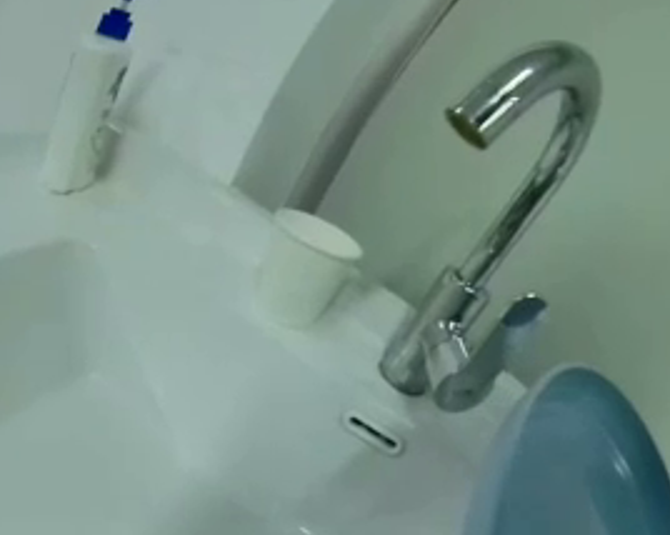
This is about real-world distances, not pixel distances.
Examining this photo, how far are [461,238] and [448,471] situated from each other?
30.7cm

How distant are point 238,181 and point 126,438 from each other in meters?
0.270

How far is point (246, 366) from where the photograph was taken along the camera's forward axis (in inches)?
11.93

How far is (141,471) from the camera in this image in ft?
0.941

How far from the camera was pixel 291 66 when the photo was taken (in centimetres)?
38.9

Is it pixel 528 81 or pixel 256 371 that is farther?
pixel 256 371

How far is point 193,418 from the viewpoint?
0.316 meters

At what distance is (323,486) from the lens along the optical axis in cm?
28.3

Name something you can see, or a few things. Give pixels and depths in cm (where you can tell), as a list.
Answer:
- blue-capped pump bottle [98, 86]
- white cup [311, 266]: 29.0 cm

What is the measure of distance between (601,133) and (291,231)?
385 millimetres

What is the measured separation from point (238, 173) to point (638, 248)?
0.471m

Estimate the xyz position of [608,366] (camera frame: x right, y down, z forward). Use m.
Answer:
(0.361, 0.114, 0.404)

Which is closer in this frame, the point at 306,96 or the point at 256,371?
the point at 256,371

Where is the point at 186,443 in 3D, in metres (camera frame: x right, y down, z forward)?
(-0.137, 0.142, 0.314)

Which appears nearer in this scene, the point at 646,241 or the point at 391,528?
the point at 391,528

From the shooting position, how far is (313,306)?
313 millimetres

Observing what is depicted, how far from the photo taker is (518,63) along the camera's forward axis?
0.146 m

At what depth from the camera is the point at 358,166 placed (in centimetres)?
52.9
